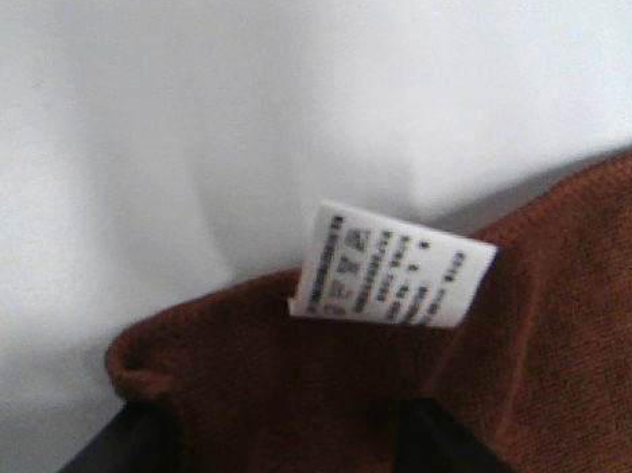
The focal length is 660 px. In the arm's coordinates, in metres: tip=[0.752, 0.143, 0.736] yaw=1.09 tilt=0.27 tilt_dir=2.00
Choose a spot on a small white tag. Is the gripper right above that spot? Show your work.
Small white tag: at (377, 268)
Where the gripper would land: (275, 444)
Offset right in the image ≈ 0.015 m
Offset up in the image ≈ 0.034 m
Image right, in the arm's axes = (cos(yaw), sin(yaw)) = (cos(1.09), sin(1.09)) = (0.462, 0.887)
Image up, in the arm's axes = (-sin(yaw), cos(yaw)) = (-0.887, 0.462)
Move = offset right * image right + offset up * image up = 0.015 * (0.462, 0.887) + 0.034 * (-0.887, 0.462) = (-0.023, 0.029) m
Goal = tip + move = (0.752, 0.143) + (-0.023, 0.029) = (0.729, 0.172) m
Length of the move = sqrt((-0.023)^2 + 0.029^2) = 0.037 m
Lined up (within 0.02 m)? 0.037 >= 0.02, so no
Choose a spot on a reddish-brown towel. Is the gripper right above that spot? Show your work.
Reddish-brown towel: at (574, 367)
Where the gripper would land: (275, 444)
Offset right in the image ≈ 0.062 m
Offset up in the image ≈ 0.011 m
Image right, in the arm's axes = (cos(yaw), sin(yaw)) = (cos(1.09), sin(1.09)) = (0.462, 0.887)
Image up, in the arm's axes = (-sin(yaw), cos(yaw)) = (-0.887, 0.462)
Move = offset right * image right + offset up * image up = 0.062 * (0.462, 0.887) + 0.011 * (-0.887, 0.462) = (0.019, 0.060) m
Goal = tip + move = (0.752, 0.143) + (0.019, 0.060) = (0.771, 0.203) m
Length of the move = sqrt(0.019^2 + 0.060^2) = 0.063 m
Lined up (within 0.02 m)? 0.063 >= 0.02, so no
